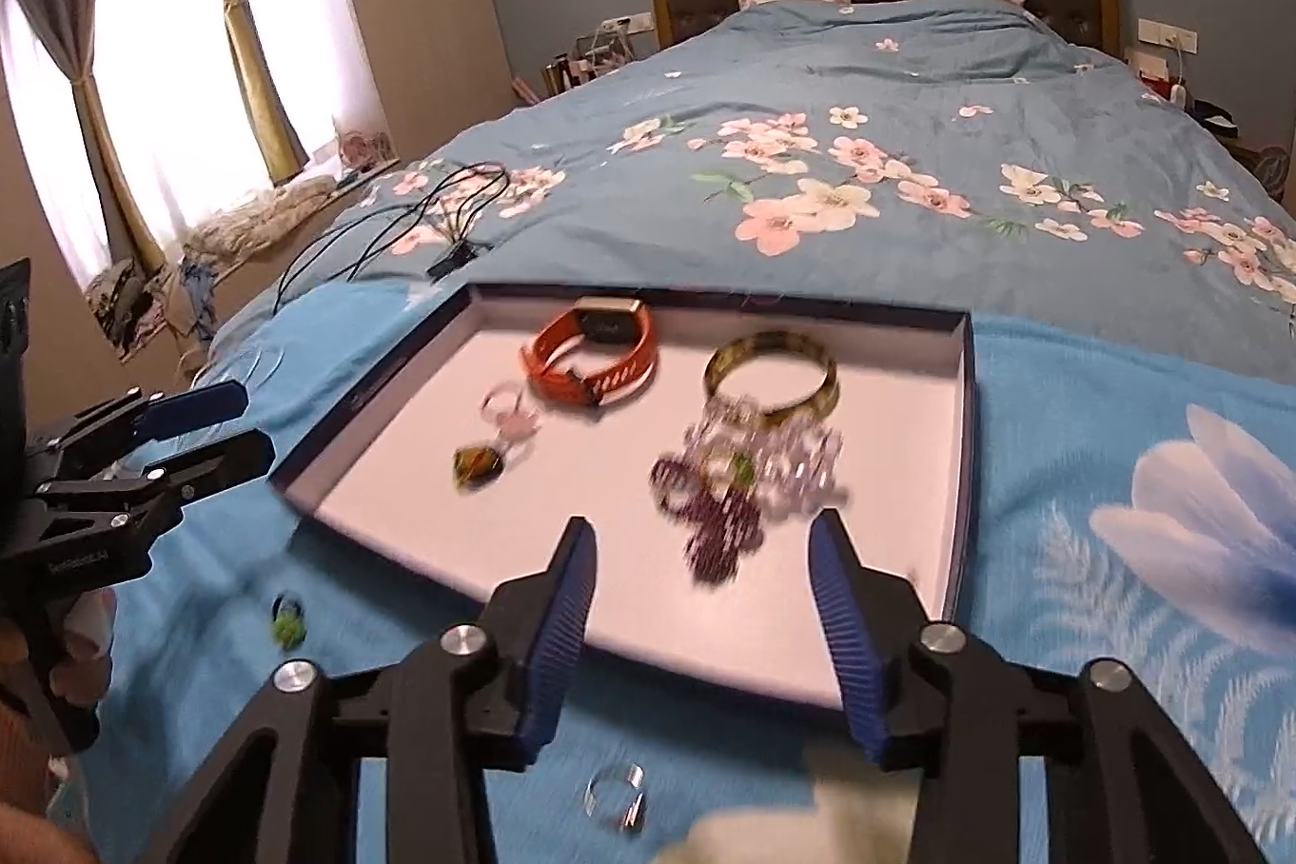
Query: Suppose a fan blew on the shallow white tray at 371,473 from the side that faces away from the centre of the picture. Which way would it get pushed, left or right? Format: JSON
Result: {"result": "right"}
Query: In a horizontally flipped print of this photo, which half, right or left, should you tell a friend to check for the part of the shallow white tray at 371,473? Format: JSON
Result: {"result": "right"}
